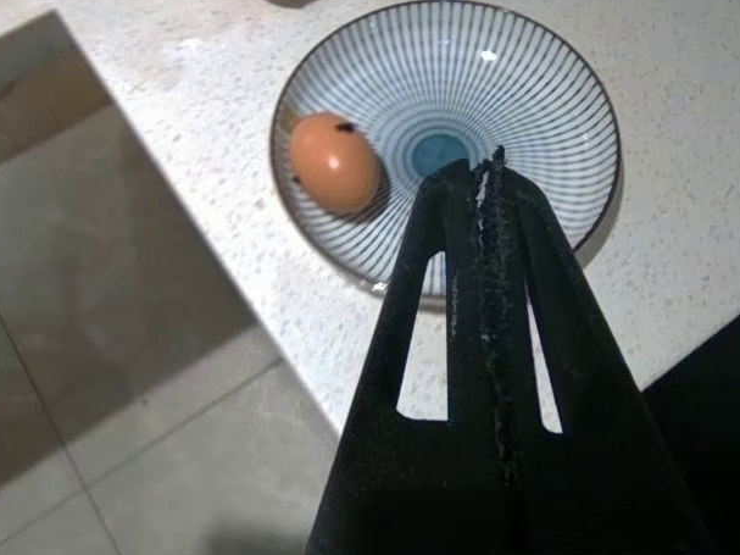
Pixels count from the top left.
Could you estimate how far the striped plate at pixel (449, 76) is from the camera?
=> 17.7 in.
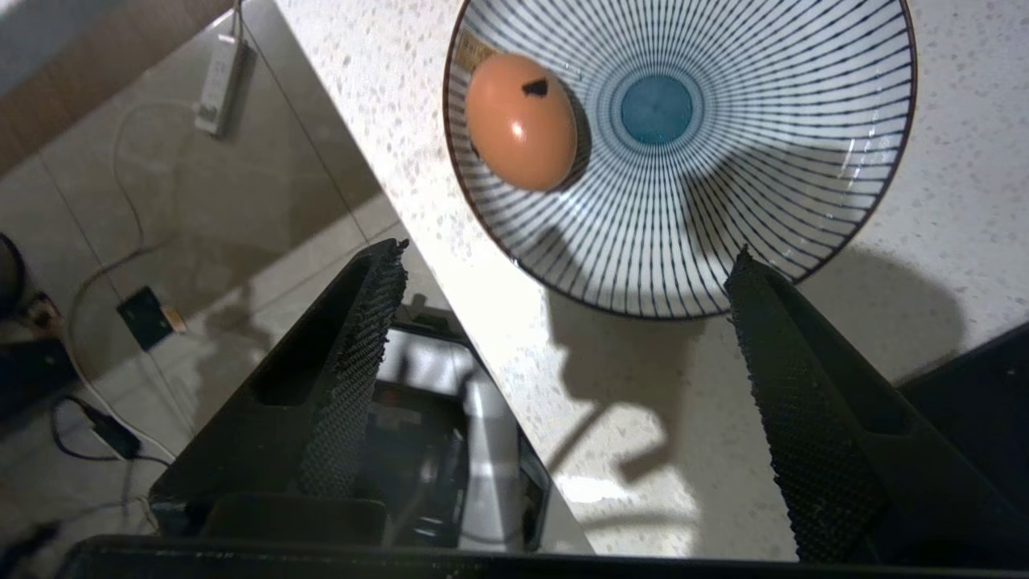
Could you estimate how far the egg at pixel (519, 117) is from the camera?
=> 7.7 in.
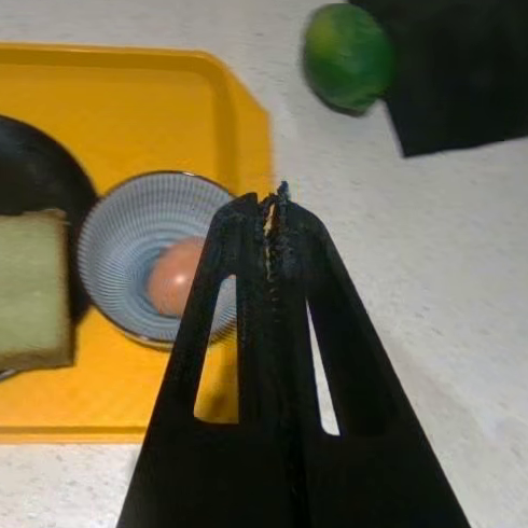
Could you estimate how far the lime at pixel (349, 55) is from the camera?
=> 20.2 in.
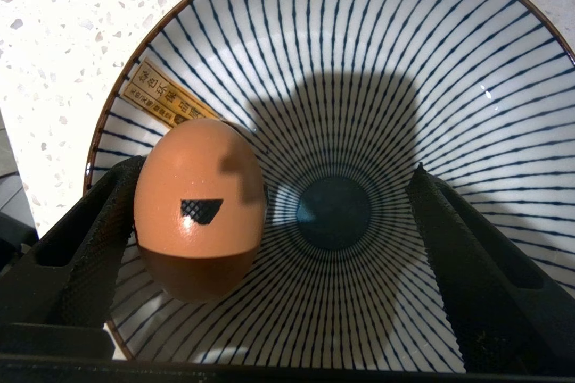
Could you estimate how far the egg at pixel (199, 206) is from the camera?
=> 3.6 in.
